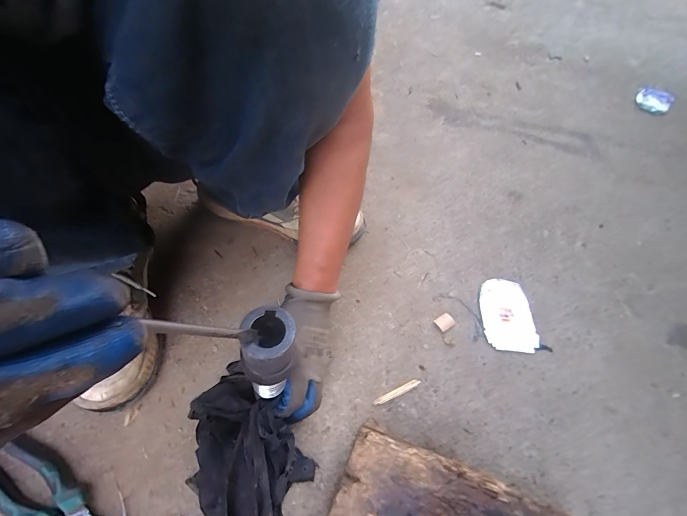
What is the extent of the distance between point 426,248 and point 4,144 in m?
0.496

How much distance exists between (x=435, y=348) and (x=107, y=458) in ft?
1.363

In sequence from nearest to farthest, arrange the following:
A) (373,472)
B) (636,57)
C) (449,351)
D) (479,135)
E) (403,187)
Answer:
(373,472)
(449,351)
(403,187)
(479,135)
(636,57)

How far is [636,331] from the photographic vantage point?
1.561 ft

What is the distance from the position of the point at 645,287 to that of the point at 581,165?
287mm

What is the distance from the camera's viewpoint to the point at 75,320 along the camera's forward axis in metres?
0.106

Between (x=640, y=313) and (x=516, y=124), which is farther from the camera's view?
(x=516, y=124)

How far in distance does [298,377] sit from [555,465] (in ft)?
1.043

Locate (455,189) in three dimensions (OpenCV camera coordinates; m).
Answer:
(0.215, -0.132, 0.637)

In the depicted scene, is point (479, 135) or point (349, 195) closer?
point (349, 195)

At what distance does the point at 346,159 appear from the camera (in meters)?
0.372

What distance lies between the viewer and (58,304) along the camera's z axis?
9.7cm

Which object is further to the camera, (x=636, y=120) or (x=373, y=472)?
(x=636, y=120)

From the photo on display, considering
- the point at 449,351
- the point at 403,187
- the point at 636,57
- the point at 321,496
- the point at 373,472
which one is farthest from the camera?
the point at 636,57

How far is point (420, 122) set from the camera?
2.490ft

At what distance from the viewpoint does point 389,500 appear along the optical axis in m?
0.310

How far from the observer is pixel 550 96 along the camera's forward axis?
833 mm

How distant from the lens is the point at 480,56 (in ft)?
3.081

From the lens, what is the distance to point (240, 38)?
15.0 centimetres

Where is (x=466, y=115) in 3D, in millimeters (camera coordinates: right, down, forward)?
(287, -332, 773)

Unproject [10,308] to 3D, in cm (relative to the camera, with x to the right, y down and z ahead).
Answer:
(-8.9, 1.4, 8.8)

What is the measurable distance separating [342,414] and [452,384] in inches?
5.79

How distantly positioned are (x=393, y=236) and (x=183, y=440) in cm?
41.2
